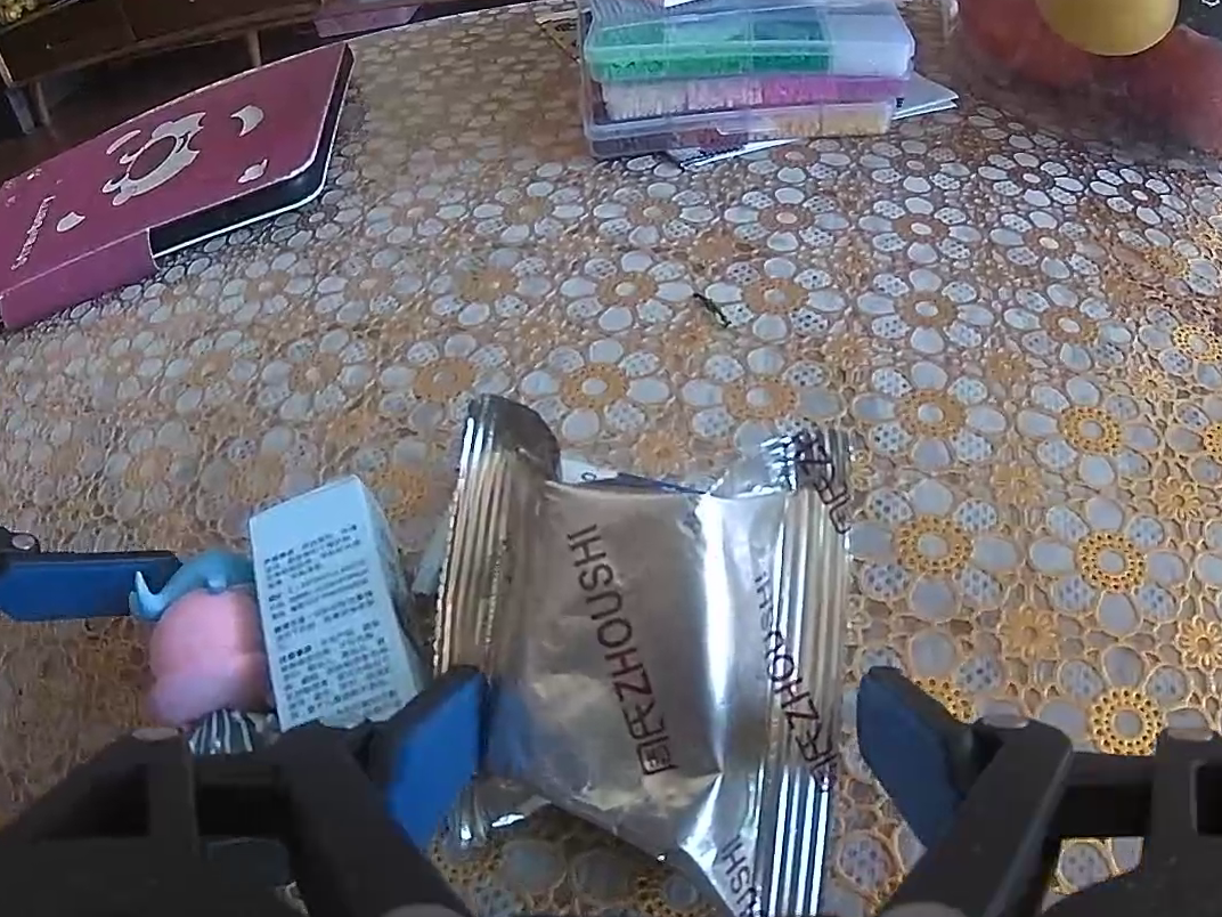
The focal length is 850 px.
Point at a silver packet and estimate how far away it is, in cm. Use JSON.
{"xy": [653, 639], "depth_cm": 14.6}
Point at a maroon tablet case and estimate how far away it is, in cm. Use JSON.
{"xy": [242, 149], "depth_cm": 34.1}
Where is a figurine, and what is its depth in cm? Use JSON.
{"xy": [211, 659], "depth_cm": 16.8}
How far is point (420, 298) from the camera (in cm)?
28.5
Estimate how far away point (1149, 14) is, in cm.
27.0
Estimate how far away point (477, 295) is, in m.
0.283
